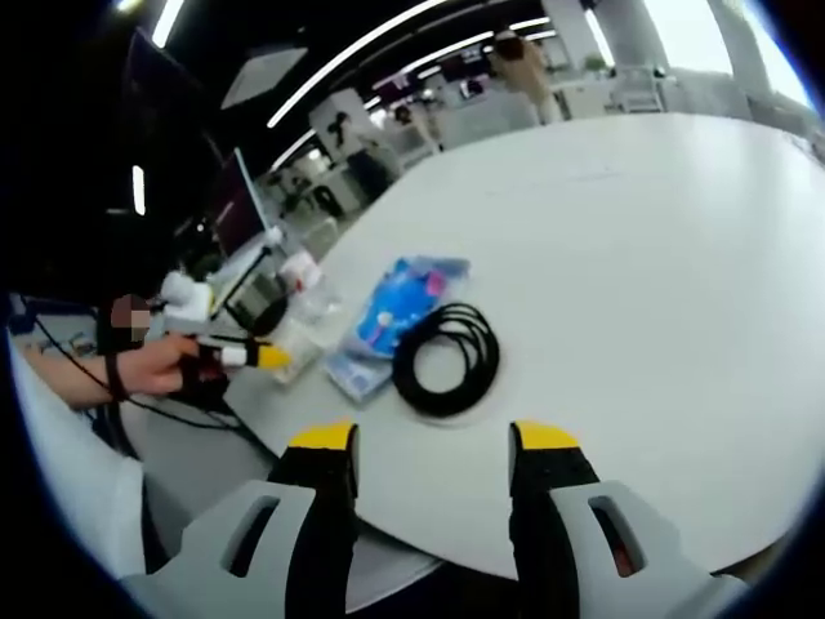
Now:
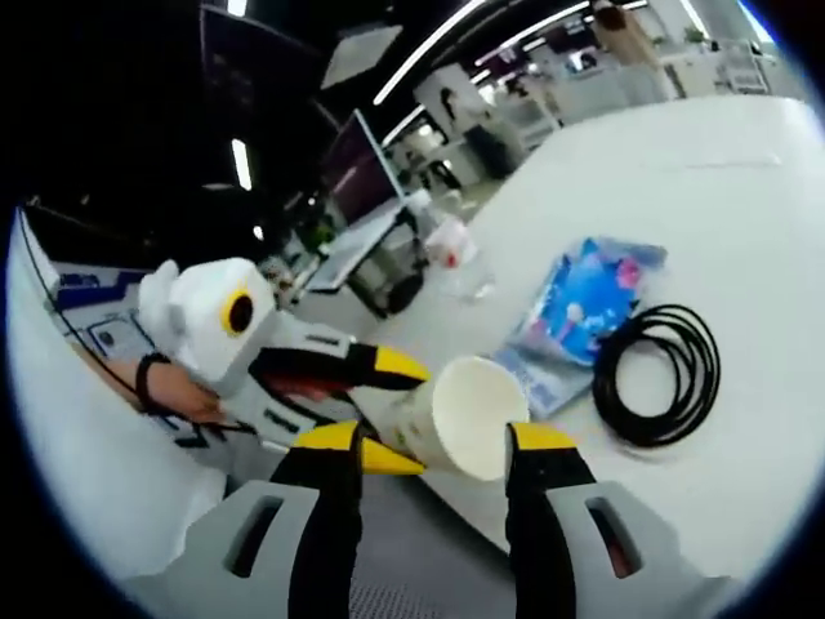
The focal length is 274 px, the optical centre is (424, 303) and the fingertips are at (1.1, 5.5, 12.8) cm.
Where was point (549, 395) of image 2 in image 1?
[365, 383]
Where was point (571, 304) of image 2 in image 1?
[381, 313]
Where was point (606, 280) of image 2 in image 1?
[415, 290]
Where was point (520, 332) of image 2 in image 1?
[347, 338]
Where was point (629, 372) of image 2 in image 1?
[427, 360]
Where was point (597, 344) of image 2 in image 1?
[398, 341]
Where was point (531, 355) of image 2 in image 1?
[355, 355]
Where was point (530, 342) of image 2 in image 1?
[350, 345]
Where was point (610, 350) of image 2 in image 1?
[407, 344]
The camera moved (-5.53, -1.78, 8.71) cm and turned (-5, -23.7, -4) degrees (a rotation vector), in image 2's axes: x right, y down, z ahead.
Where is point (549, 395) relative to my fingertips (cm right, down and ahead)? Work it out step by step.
Match in image 1: (365, 383)
Lens distortion: too large to triangulate
Depth ≈ 20.5 cm
Right of the camera ≈ 10.6 cm
Down from the camera ≈ 7.8 cm
From the fingertips = (right, down, depth) - fingertips = (10.6, 7.8, 20.5) - (1.1, 5.5, 12.8) = (9.5, 2.3, 7.7) cm
Would the fingertips close on that exact spot? no
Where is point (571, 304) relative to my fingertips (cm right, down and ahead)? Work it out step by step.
Match in image 1: (381, 313)
Lens distortion: too large to triangulate
Depth ≈ 23.5 cm
Right of the camera ≈ 14.0 cm
Down from the camera ≈ 0.1 cm
From the fingertips = (right, down, depth) - fingertips = (14.0, 0.1, 23.5) - (1.1, 5.5, 12.8) = (12.9, -5.4, 10.7) cm
Would the fingertips close on that exact spot? no
